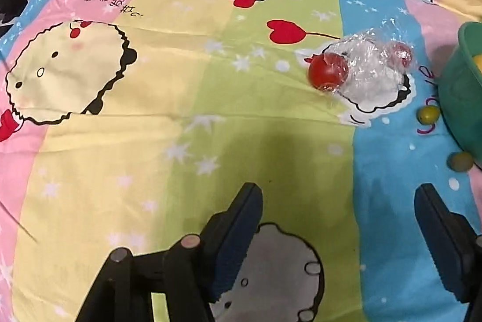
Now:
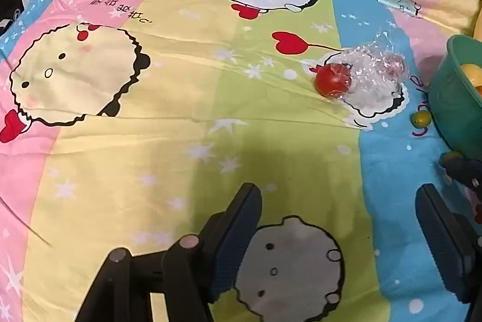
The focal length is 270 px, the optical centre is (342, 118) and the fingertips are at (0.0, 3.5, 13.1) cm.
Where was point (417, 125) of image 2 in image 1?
[423, 121]
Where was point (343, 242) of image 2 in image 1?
[325, 254]
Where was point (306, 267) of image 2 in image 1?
[279, 280]
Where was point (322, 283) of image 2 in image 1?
[296, 298]
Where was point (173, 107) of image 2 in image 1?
[153, 103]
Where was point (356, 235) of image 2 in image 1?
[341, 247]
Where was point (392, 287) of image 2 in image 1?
[377, 306]
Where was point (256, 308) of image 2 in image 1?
[219, 320]
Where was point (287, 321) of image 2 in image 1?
out of view
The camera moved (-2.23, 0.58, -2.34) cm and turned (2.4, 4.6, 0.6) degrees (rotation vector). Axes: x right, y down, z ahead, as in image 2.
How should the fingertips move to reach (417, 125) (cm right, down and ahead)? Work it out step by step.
In image 1: (423, 121)
Lens distortion: small
Corrected for the turn = (423, 121) rotated by (-2.4, -4.6, -0.6) degrees = (400, 131)
Parallax in x = 400 - 417 = -17 px
Pixels from centre = 400 - 342 = 58 px
Depth = (focal length · move right - pixels from centre · move ahead) / parallax = (270 · (-2.23) - 58 · (-2.34)) / (-17) = (-602.1 - (-135.72)) / (-17) = -466.38 / (-17) = 27.4 cm
Right of the camera ≈ 7.9 cm
Down from the camera ≈ 0.7 cm
Offset = (right, down, depth) - fingertips = (7.9, 0.7, 27.4) - (0.0, 3.5, 13.1) = (7.9, -2.8, 14.3) cm
Would the fingertips close on that exact spot? no
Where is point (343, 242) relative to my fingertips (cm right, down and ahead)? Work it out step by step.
In image 1: (325, 254)
Lens distortion: noticeable, but triangulation still works here
Corrected for the turn = (325, 254) rotated by (-2.4, -4.6, -0.6) degrees = (304, 270)
Parallax in x = 304 - 343 = -39 px
Pixels from centre = 304 - 342 = -38 px
Depth = (focal length · move right - pixels from centre · move ahead) / parallax = (270 · (-2.23) - (-38) · (-2.34)) / (-39) = (-602.1 - 88.92) / (-39) = -691.02 / (-39) = 17.7 cm
Right of the camera ≈ 0.1 cm
Down from the camera ≈ 8.8 cm
Offset = (right, down, depth) - fingertips = (0.1, 8.8, 17.7) - (0.0, 3.5, 13.1) = (0.1, 5.3, 4.6) cm
Would the fingertips close on that exact spot? no
